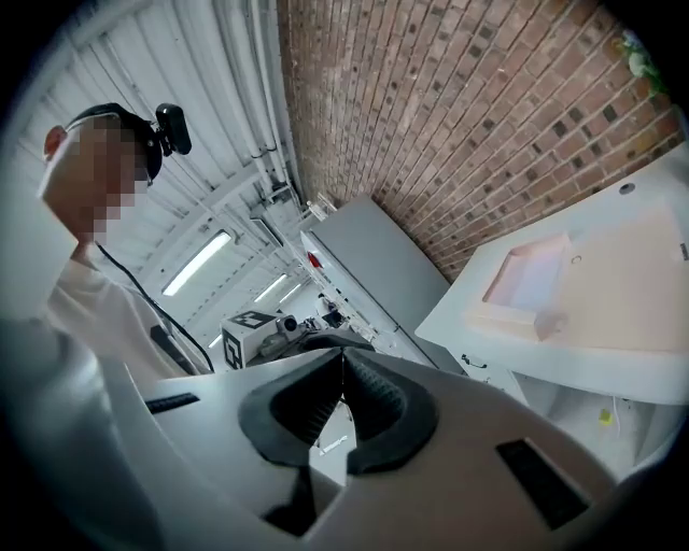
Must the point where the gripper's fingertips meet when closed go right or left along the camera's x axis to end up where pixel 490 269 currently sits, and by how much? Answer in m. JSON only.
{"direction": "right", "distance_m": 0.576}

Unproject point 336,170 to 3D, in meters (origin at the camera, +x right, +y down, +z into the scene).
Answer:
(-0.081, -0.885, 1.285)

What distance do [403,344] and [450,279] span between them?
2.045 ft

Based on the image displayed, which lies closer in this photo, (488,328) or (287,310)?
(488,328)

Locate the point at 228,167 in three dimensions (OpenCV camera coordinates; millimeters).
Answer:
(-1375, -1230, 1471)

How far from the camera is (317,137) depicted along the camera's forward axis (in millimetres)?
1109

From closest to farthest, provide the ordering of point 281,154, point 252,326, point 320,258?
point 252,326 → point 320,258 → point 281,154

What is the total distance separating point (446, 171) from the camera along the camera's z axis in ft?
2.029

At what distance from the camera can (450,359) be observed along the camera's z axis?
92.7 cm

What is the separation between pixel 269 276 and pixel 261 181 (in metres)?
3.183

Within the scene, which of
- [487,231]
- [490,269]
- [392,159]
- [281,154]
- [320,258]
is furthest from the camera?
[281,154]

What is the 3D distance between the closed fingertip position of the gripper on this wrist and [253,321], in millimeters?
138

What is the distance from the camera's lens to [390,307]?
967 mm

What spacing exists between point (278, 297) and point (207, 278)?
1.992m

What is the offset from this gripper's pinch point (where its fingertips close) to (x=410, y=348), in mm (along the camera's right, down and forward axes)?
(414, 426, 816)

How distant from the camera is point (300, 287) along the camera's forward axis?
452.4 cm

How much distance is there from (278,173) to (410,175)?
1530 mm

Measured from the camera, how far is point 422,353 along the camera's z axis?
0.922m

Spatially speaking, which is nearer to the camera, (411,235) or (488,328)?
(488,328)

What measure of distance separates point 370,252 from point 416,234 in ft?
1.285

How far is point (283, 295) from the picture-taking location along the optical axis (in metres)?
4.452

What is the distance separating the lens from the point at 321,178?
62.09 inches

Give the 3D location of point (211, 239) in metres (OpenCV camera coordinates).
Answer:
(-1.682, -0.405, 1.679)

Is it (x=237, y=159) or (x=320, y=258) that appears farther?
(x=237, y=159)

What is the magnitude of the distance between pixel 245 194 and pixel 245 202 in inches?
6.17

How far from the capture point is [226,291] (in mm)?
3401

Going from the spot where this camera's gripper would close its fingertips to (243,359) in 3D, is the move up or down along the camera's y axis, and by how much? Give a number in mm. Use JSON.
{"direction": "down", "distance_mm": 42}
